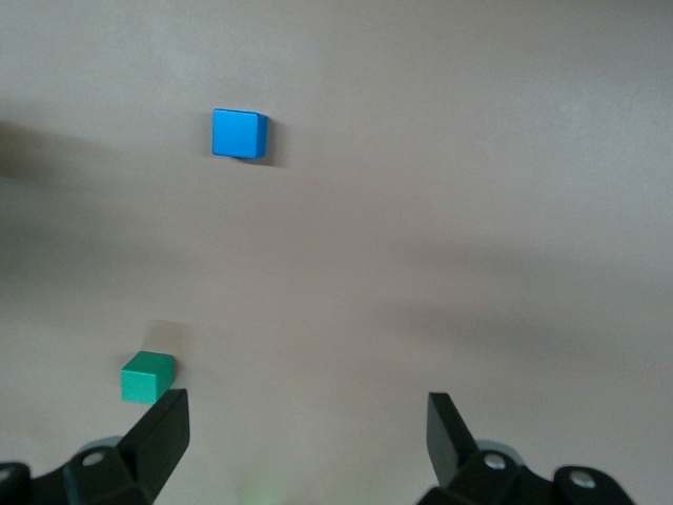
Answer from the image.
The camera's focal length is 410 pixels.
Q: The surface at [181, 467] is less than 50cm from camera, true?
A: nope
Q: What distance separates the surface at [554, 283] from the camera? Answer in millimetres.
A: 523
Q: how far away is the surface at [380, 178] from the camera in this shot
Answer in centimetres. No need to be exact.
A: 50
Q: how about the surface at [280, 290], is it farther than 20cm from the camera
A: yep
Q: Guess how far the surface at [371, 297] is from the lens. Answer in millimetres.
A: 539
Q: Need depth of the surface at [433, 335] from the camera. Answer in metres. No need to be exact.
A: 0.55
